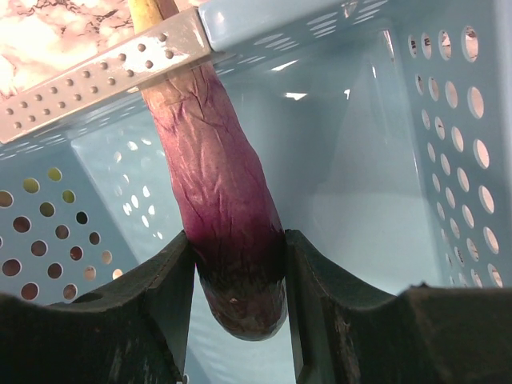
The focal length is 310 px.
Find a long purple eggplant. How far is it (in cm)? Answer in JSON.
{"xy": [232, 223], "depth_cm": 11.5}
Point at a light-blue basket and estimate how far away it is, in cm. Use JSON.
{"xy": [372, 103], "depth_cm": 15.6}
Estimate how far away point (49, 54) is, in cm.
24.6
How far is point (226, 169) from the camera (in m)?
0.110
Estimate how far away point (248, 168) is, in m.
0.114
